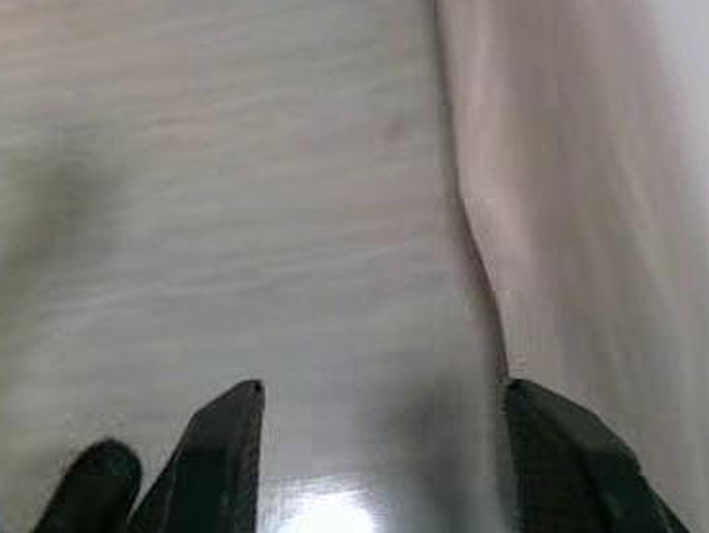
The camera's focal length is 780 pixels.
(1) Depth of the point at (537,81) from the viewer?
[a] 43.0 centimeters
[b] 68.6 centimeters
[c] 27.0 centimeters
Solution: a
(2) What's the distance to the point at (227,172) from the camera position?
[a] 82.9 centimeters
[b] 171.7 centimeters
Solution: a
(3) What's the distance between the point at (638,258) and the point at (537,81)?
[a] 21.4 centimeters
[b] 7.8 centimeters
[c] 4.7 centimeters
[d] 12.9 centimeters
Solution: d
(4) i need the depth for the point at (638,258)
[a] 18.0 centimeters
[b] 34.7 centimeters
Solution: b
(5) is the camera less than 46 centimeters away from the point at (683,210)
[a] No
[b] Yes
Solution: b
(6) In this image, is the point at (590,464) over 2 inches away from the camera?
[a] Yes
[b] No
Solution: a
